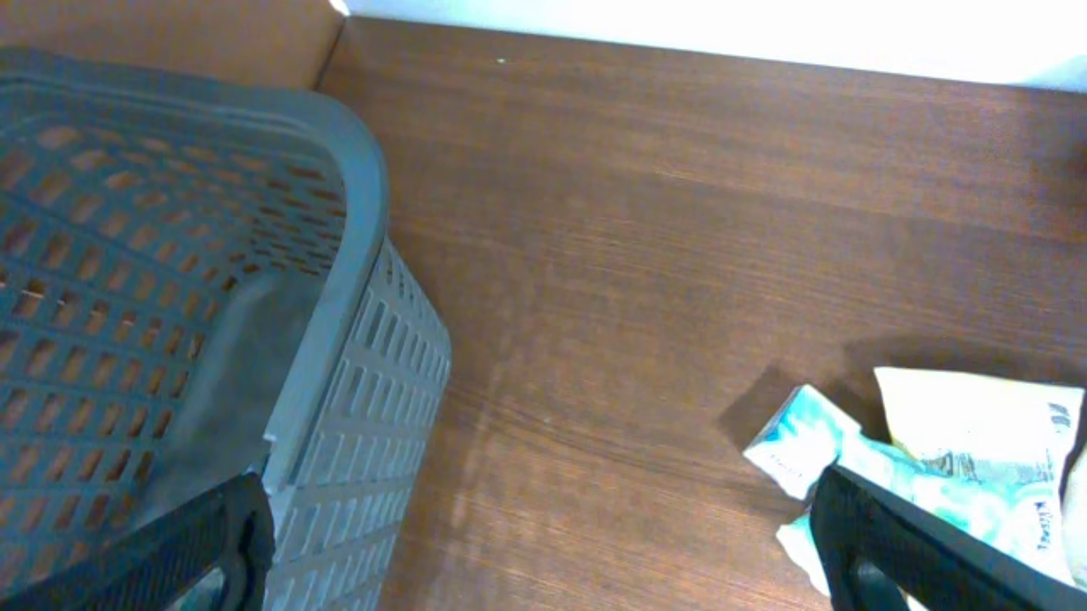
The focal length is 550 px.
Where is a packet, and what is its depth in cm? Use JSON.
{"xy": [794, 448], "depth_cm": 41.3}
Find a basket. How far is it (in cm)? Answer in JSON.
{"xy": [225, 338], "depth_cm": 49.6}
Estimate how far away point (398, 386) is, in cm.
35.4
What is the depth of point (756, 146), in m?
0.529
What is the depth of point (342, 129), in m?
0.238
